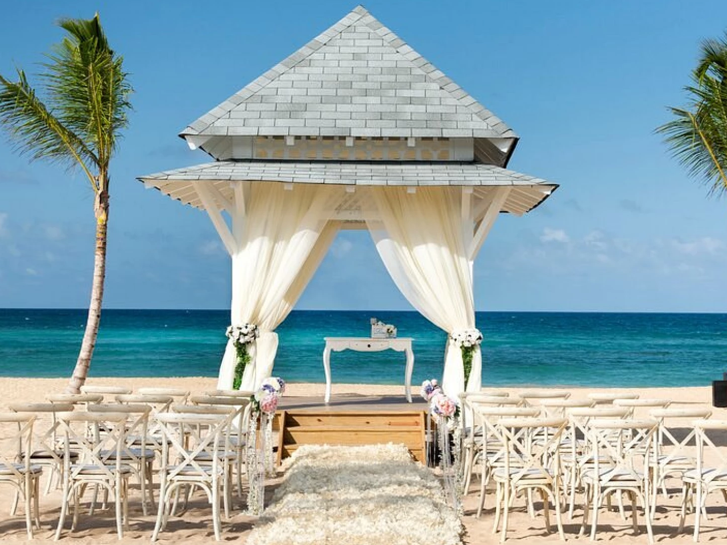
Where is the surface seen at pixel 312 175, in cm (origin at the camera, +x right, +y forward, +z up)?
(-52, 904, 97)

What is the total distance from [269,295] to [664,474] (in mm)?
4449

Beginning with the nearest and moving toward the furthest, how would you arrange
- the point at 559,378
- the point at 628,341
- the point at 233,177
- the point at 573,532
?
the point at 573,532
the point at 233,177
the point at 559,378
the point at 628,341

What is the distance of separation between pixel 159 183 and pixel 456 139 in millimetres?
3181

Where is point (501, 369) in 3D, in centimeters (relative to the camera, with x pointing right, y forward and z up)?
(509, 3329, -357)

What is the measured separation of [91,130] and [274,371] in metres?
20.6

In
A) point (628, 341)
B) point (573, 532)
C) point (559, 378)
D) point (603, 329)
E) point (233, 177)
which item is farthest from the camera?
point (603, 329)

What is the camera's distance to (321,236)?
33.9 feet

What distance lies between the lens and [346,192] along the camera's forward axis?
9.36 m

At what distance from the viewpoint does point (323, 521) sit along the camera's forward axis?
19.1 feet

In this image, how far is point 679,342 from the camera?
48.2 m

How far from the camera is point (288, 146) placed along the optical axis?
9779 mm

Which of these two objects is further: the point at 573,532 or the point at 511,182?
the point at 511,182

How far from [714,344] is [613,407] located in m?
42.9

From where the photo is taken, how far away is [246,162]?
380 inches

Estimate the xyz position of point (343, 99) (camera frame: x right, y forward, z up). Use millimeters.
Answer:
(-219, 9965, 1909)

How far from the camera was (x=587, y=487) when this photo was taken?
21.9 ft

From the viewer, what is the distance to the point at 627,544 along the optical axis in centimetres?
596

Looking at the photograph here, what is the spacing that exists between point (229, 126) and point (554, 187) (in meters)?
3.46

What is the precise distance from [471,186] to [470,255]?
2.45ft

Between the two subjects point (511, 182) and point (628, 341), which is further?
point (628, 341)

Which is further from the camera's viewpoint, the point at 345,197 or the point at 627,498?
the point at 345,197

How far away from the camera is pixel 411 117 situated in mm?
9755
